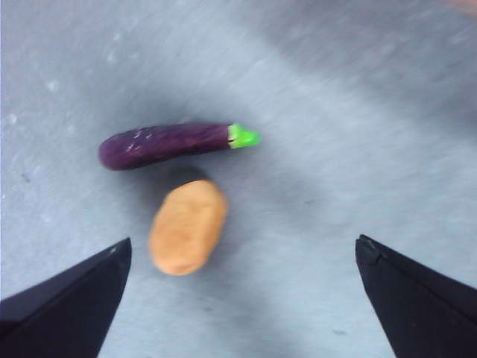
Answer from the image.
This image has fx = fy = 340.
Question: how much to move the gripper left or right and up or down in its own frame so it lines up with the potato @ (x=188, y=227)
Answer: 5.0 centimeters to the left and 7.4 centimeters down.

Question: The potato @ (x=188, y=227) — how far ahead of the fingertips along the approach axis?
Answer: 15.3 centimeters.

